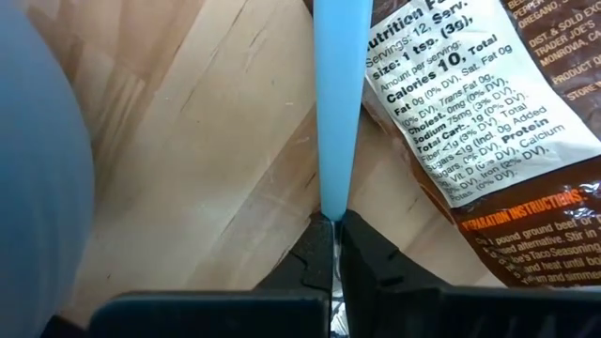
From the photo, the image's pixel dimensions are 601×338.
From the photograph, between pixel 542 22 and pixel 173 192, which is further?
pixel 173 192

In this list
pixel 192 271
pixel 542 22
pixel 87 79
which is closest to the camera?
pixel 542 22

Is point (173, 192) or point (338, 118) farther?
point (173, 192)

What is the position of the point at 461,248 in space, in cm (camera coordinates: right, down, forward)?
(5.7, 2.8, 10.9)

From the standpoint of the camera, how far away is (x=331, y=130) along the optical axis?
81mm

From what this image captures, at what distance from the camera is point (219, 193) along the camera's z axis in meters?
0.107

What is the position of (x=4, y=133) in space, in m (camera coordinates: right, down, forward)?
(-0.078, -0.010, 0.078)

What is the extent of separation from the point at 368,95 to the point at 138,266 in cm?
11.0

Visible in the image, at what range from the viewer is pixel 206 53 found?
9.1 cm

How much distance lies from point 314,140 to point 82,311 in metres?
0.129

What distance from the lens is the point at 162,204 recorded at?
110mm

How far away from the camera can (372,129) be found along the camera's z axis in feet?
0.312

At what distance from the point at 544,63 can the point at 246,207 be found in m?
0.094

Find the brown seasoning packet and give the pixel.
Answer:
(469, 122)

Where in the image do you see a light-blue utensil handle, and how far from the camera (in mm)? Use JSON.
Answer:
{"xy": [334, 103], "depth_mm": 78}

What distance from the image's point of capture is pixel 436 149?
86 millimetres

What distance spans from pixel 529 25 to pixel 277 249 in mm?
100

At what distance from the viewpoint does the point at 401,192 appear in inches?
4.04

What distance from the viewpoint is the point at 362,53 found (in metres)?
0.072
